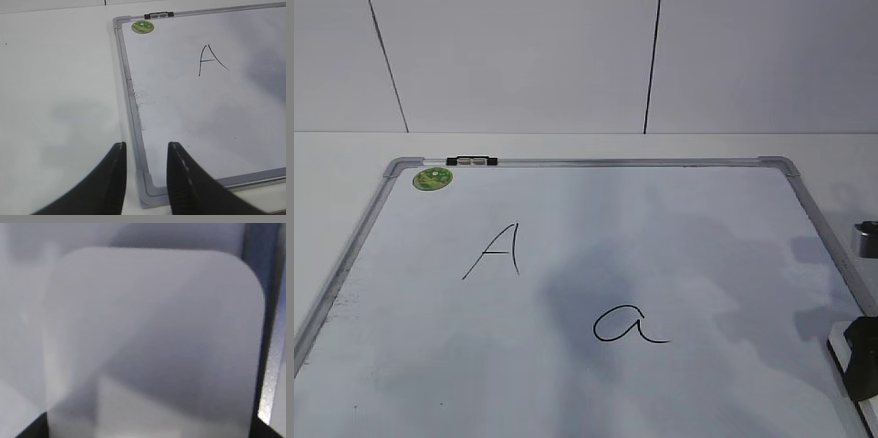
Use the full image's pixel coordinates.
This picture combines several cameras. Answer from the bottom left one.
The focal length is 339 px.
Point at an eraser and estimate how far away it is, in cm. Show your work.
Position in the image: (150, 395)
Endpoints: (68, 394), (253, 394)
Size in the image = 253 − 68 = 185 px
Real size ≈ 5.4 cm
Distance from the camera = focal length × real size ÷ size in the image = 339 × 5.4 ÷ 185 = 9.9 cm
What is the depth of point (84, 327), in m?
0.094
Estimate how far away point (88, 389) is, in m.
0.098
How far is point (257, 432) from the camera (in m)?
0.100
